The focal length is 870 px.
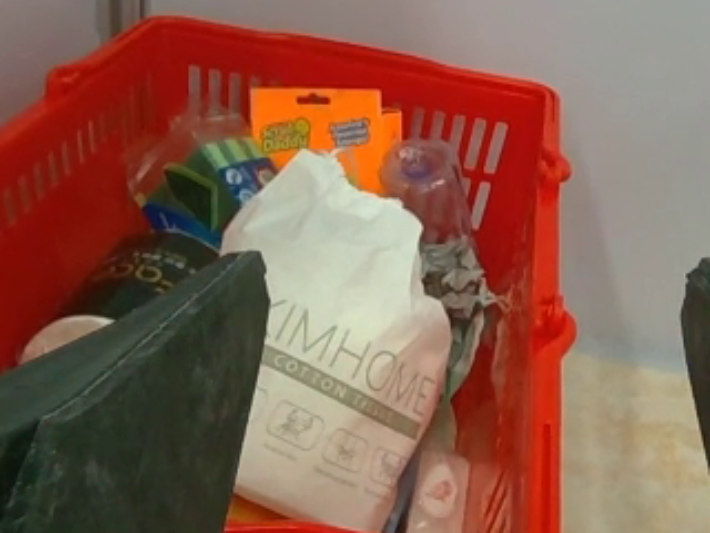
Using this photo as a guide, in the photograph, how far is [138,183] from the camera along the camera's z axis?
62.3 cm

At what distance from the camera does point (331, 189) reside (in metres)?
0.46

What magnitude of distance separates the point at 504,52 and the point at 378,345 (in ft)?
1.06

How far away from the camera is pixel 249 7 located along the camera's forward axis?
674mm

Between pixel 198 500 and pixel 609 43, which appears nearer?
pixel 198 500

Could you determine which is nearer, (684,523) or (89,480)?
(89,480)

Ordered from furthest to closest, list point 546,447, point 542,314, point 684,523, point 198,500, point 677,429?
point 677,429, point 684,523, point 542,314, point 546,447, point 198,500

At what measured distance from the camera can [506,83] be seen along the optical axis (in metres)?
0.63

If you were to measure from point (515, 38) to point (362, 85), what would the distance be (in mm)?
122

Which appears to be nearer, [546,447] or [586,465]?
[546,447]

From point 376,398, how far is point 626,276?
385 millimetres

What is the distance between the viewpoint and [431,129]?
0.66 meters

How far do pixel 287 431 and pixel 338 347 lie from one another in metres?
0.04

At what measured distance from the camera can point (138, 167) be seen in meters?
0.63

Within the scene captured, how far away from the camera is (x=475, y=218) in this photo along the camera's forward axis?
678mm

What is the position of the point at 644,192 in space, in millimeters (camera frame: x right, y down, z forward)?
(236, -60, 682)

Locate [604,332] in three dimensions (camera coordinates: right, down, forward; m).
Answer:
(0.223, 0.058, 0.762)

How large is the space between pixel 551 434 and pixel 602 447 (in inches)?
14.56

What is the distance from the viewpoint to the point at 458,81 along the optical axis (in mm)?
634

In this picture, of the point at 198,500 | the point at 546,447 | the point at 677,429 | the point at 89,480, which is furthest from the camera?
the point at 677,429

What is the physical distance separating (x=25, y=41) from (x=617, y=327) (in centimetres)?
52.3

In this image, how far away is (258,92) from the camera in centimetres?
62.9

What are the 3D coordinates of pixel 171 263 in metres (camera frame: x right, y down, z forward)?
(-0.106, -0.003, 0.531)
